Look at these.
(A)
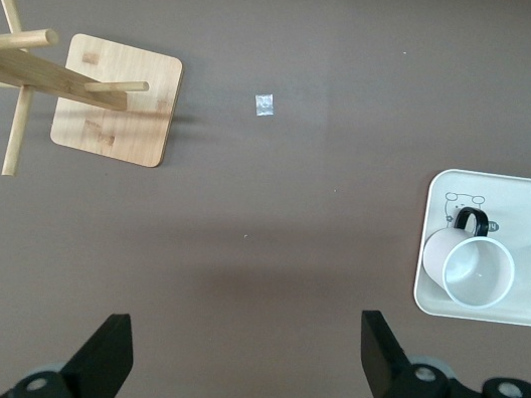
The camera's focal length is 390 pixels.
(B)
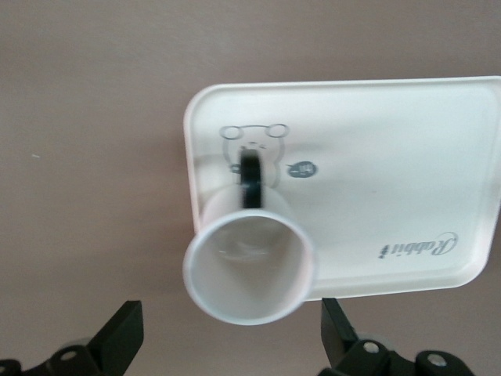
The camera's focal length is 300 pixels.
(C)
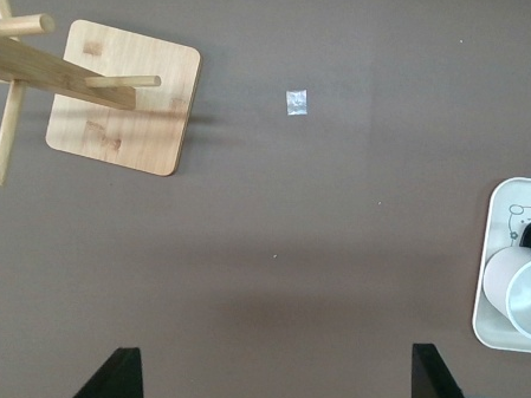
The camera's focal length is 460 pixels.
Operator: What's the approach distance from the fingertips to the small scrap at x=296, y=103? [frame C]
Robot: Approx. 41.3cm
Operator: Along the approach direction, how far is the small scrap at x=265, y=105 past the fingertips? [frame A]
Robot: Approx. 41.2cm
